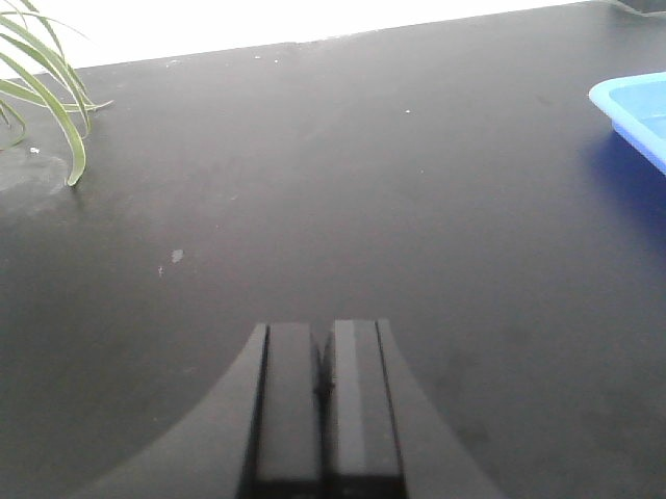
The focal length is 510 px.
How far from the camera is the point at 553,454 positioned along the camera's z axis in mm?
224

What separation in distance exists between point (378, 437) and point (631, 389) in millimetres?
217

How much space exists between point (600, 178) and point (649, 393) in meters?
0.189

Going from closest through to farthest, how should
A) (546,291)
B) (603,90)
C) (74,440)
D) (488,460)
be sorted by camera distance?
(488,460)
(74,440)
(546,291)
(603,90)

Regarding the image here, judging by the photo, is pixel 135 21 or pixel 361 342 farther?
pixel 135 21

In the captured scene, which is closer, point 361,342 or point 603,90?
point 361,342

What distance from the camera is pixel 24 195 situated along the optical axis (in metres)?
0.484

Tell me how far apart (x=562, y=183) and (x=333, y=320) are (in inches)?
8.22

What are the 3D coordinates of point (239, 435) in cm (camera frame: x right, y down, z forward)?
(-1.2, 3.1, 7.6)

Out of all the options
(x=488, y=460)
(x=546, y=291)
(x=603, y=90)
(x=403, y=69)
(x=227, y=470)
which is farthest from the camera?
(x=403, y=69)

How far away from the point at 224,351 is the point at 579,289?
0.208m

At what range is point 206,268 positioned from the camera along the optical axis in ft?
1.181

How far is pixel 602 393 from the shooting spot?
0.244 metres

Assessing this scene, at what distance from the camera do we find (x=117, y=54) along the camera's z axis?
0.784 metres

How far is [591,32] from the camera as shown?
637mm

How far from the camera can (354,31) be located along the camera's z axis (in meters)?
0.765

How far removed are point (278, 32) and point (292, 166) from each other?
1.275 feet

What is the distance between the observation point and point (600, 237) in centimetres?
33.1

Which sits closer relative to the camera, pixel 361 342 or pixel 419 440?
pixel 419 440

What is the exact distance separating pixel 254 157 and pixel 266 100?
0.452ft

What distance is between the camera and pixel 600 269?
0.308 meters

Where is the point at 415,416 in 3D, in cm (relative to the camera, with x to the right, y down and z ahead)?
(1.5, 3.0, 8.3)

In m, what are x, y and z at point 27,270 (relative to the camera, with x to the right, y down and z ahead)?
(-0.221, 0.032, 0.387)
